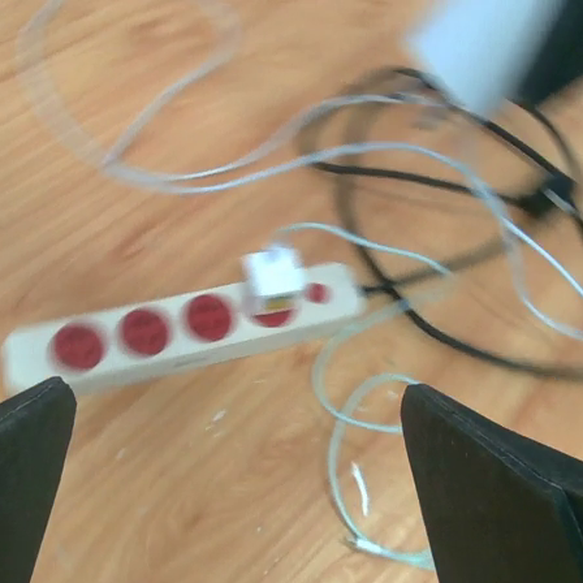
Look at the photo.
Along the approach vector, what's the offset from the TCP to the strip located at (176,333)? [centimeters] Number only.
15.6
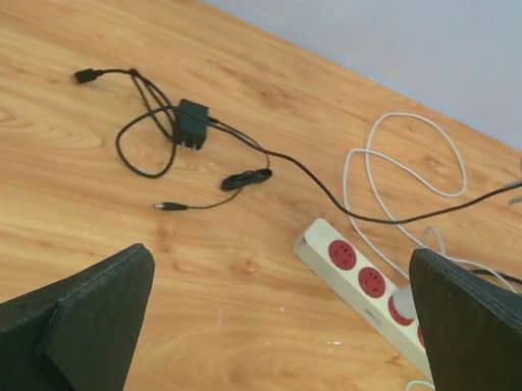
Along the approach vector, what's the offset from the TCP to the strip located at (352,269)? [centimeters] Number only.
17.4
